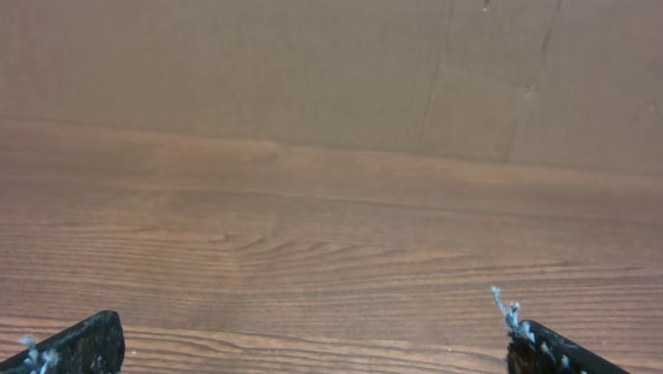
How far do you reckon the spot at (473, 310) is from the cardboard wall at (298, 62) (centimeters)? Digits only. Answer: 40.9
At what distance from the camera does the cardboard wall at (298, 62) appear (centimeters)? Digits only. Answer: 57.3
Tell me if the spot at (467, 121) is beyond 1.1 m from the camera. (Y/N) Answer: N
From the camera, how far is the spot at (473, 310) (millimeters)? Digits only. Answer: 341
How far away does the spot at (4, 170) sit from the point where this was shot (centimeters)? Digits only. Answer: 46.7
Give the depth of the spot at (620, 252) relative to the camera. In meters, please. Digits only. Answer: 0.443
